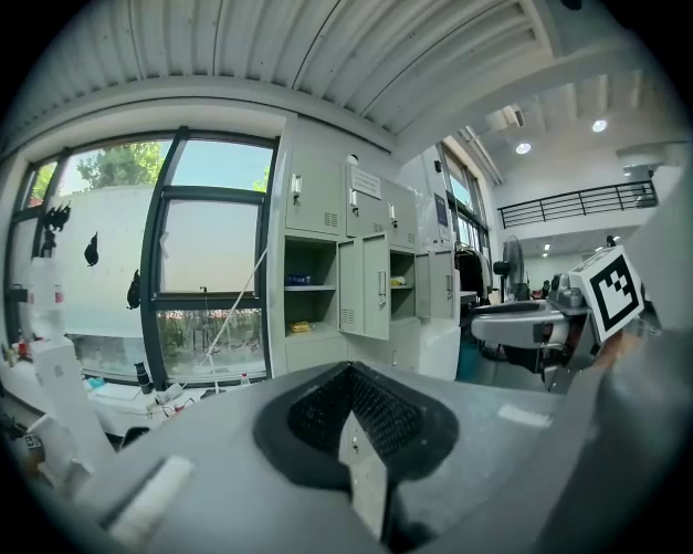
Tell which is farther away: the spot at (312, 185) or the spot at (234, 355). Answer: The spot at (234, 355)
Is the spot at (368, 161) or is the spot at (441, 208) the farther one from the camera? Answer: The spot at (441, 208)
How far is the spot at (421, 343) from me, looking through this camera? Round it. Answer: 1.1 m
